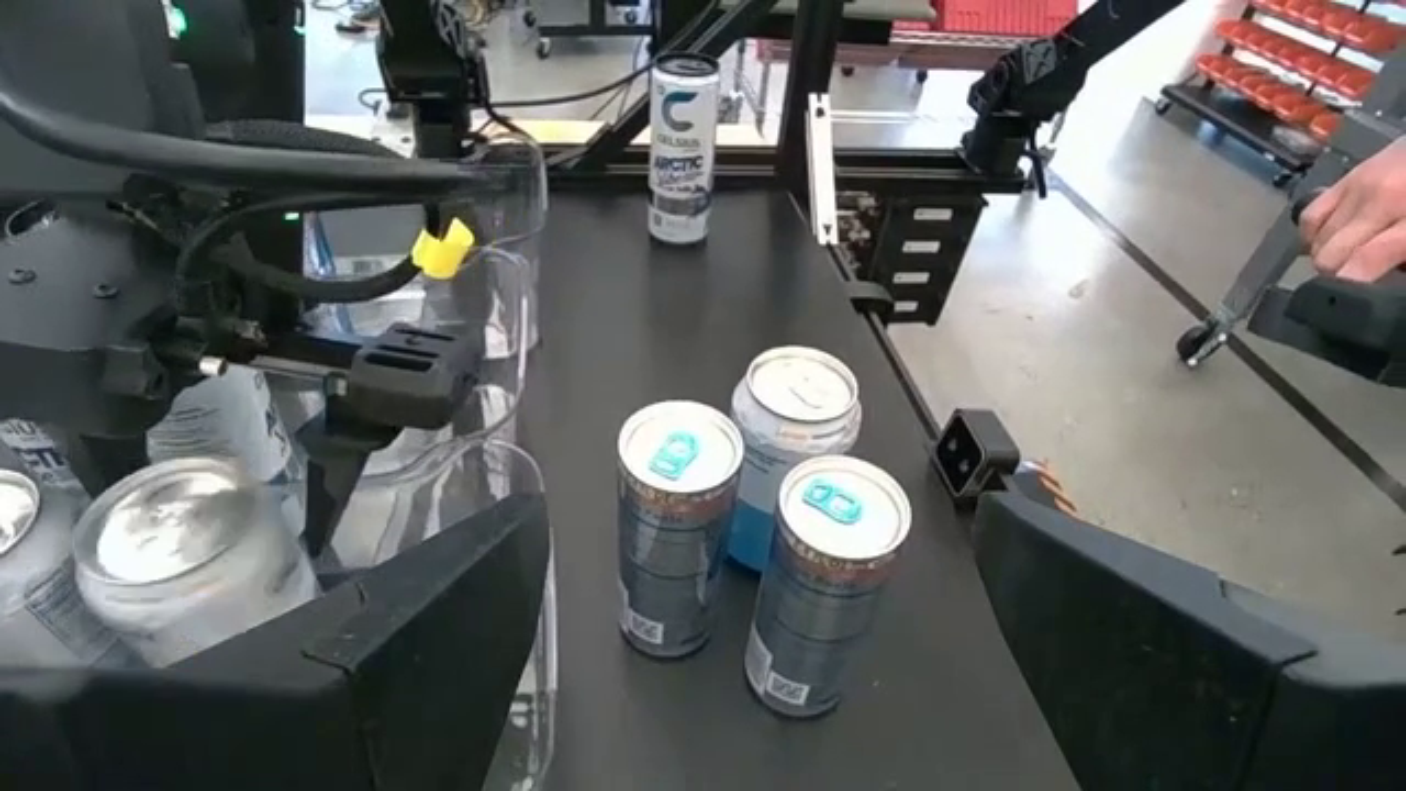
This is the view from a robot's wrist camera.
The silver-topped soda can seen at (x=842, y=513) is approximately 4.6 centimetres in width.
